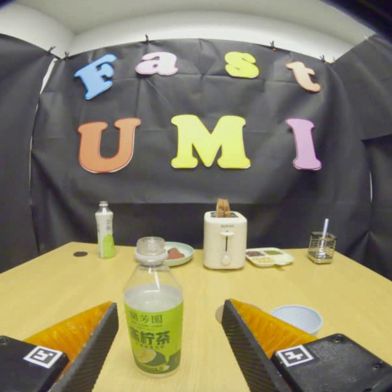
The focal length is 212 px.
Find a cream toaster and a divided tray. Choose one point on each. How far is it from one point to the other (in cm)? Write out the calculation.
Cream toaster: at (225, 239), depth ≈ 56.4 cm
Divided tray: at (269, 257), depth ≈ 61.9 cm
Offset across the image ≈ 18.2 cm
Depth offset = 61.9 - 56.4 = 5.5 cm
Distance = √(offset across the image² + depth offset²) = √(18.2² + 5.5²) = 19.0 cm
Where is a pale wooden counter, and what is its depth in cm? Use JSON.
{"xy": [42, 288], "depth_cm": 42.2}
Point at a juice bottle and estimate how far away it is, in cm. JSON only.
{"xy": [153, 308], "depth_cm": 17.1}
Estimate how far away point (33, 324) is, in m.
0.27
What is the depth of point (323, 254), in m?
0.55
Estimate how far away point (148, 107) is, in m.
0.86
